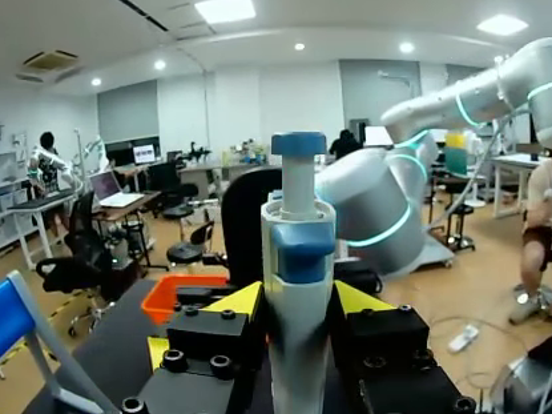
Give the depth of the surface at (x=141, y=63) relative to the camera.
Around 378.6 centimetres.
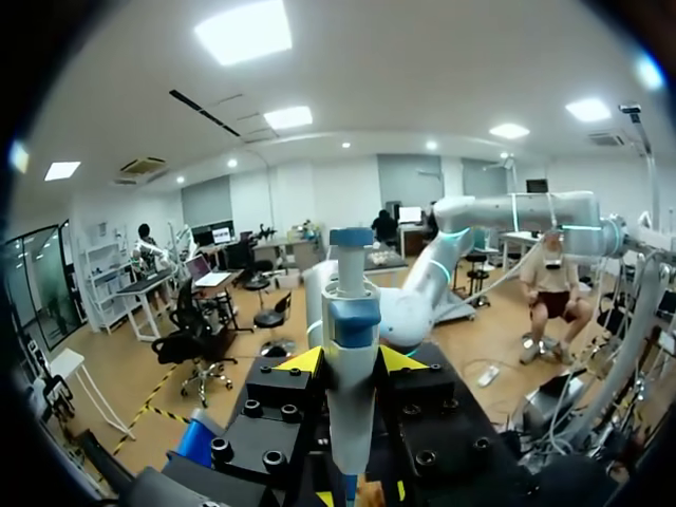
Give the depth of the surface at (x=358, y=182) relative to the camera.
Around 508.6 centimetres.
